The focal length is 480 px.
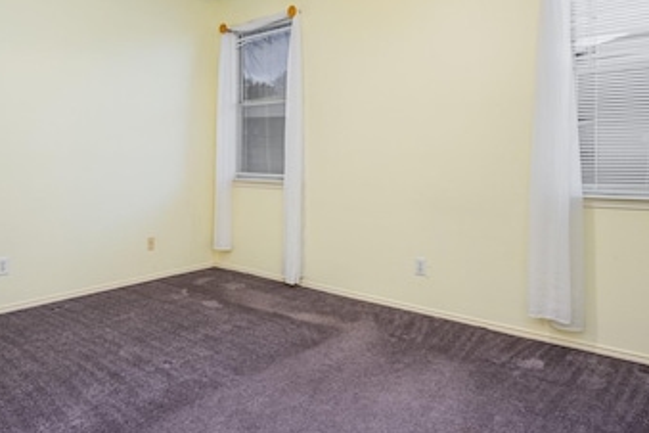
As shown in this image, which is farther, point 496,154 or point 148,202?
point 148,202

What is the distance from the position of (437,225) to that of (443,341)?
2.42ft

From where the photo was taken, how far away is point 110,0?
3.48 meters

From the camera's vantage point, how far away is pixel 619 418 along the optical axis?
2.12m

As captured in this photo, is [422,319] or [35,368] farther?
[422,319]

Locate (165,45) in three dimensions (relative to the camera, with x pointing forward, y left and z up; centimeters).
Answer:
(392, 139, 150)

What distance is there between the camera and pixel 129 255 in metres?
3.89

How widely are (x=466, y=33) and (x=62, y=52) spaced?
111 inches

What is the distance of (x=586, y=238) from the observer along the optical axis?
2687mm

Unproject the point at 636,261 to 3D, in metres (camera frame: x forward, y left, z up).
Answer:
(2.58, -1.58, -0.21)

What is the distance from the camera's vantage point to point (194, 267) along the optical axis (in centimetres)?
442

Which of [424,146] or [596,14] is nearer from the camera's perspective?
[596,14]

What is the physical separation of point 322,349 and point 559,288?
1.32m

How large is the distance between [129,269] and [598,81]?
11.6 feet

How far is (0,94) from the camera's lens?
2.99 metres

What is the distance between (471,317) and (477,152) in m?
1.03

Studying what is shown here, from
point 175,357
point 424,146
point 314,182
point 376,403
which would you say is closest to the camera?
point 376,403

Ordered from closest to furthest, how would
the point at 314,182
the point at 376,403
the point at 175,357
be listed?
the point at 376,403 < the point at 175,357 < the point at 314,182

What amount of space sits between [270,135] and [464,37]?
188cm

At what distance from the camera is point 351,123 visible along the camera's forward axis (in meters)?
3.54

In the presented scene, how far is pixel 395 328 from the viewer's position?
308 centimetres

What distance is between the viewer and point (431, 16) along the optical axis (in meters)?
3.07

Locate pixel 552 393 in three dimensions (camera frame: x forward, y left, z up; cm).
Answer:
(231, -100, -77)
